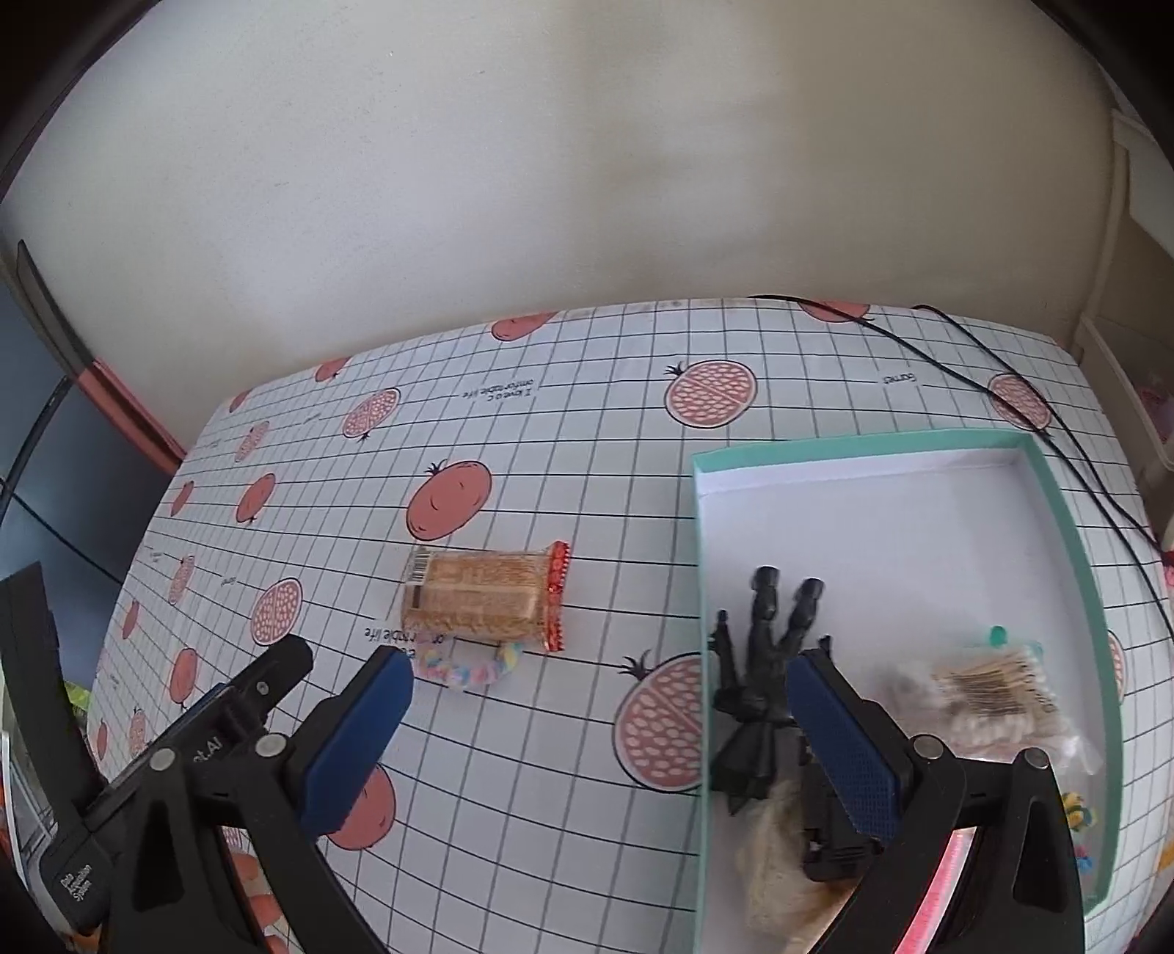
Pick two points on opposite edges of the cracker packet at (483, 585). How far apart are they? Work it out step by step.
Actual span ≈ 4.8 cm
Edges: (479, 642), (487, 551)
Span in pixels = √((487 − 479)² + (642 − 551)²) = 91 px
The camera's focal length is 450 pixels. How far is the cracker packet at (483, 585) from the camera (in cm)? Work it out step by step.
Distance = focal length × actual span / span in pixels = 450 × 4.8 / 91 = 23.7 cm
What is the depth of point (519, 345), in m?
0.39
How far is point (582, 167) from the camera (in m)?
0.34
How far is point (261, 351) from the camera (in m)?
0.62
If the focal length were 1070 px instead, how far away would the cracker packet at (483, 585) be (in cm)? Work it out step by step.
Distance = focal length × actual span / span in pixels = 1070 × 4.8 / 91 = 56.4 cm
